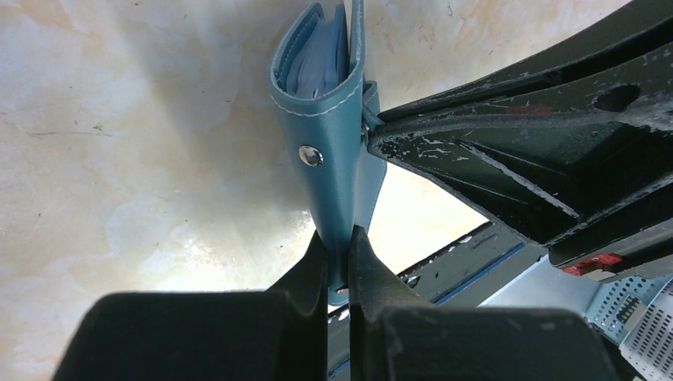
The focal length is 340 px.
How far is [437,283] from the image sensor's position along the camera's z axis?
0.305m

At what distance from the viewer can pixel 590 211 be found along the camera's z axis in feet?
0.372

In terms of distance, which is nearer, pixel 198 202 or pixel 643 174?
pixel 643 174

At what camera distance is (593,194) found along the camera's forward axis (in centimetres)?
11.4

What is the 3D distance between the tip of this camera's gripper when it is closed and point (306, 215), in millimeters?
38

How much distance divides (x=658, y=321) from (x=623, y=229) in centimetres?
77.9

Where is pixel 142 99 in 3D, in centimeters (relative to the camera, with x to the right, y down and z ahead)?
(-6.7, -3.1, 11.5)

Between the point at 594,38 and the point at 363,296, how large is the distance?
101 mm

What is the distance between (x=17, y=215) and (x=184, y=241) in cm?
5.5

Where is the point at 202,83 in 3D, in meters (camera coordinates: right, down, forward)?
(-0.050, -0.038, 0.123)

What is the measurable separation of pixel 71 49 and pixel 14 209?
0.055 meters

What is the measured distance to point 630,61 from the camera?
0.088 metres

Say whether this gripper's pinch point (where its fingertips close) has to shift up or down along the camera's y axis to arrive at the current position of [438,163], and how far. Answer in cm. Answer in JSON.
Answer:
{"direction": "up", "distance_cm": 3.0}

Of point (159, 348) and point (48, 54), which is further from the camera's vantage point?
point (48, 54)

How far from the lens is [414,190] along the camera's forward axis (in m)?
0.224

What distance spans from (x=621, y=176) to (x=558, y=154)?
0.060 feet

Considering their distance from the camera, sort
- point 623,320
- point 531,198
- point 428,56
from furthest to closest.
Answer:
point 623,320
point 428,56
point 531,198

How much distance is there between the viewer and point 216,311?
0.033 meters

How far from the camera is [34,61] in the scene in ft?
0.315

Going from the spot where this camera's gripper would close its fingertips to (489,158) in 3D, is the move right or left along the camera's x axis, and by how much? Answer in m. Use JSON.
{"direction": "right", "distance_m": 0.051}

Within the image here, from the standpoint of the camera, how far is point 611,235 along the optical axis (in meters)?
0.109

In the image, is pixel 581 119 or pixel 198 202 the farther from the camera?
pixel 198 202

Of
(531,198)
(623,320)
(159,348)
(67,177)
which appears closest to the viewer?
(159,348)

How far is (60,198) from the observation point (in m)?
0.115

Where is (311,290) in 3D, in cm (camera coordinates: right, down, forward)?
(-0.7, 2.4, 8.2)

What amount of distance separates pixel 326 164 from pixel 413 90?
0.367 ft

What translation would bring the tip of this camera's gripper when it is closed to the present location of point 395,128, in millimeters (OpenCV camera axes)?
(20, -42, -22)
